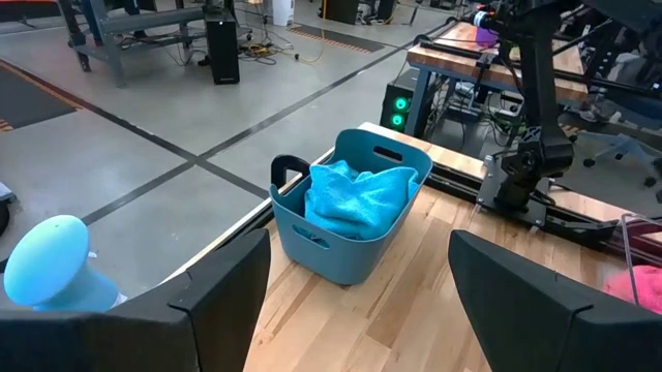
**How much farther from the viewer is point (573,122) than point (146,151)?**
About 0.59 metres further away.

**the depth at point (249,207)?**
I'd estimate 1.89 metres.

**Which is at less depth: point (53,27) or point (465,56)?**
Should be point (465,56).

**Distance between point (450,59) and point (573,122) please**
About 1.96 metres.

**Where along the depth axis is point (450,59), counting from the camera?**
The camera is 1.59 metres from point (450,59).

